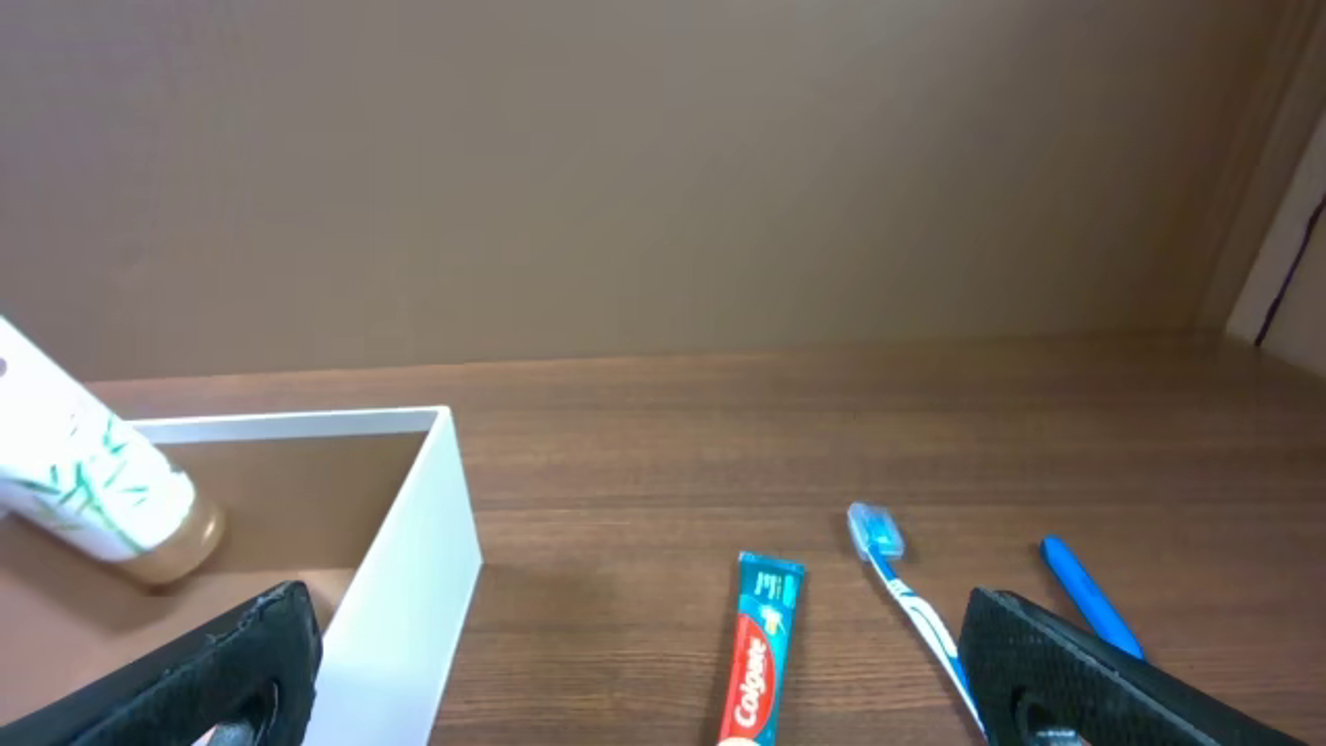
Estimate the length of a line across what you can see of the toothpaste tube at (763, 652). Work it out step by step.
Physical span ≈ 2.3 cm
Opposite edges: (733, 649), (785, 655)
Span in the image = √((785 − 733)² + (655 − 649)²) = 52 px
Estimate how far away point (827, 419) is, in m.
0.51
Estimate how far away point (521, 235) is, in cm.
57.9
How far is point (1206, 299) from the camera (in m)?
0.62
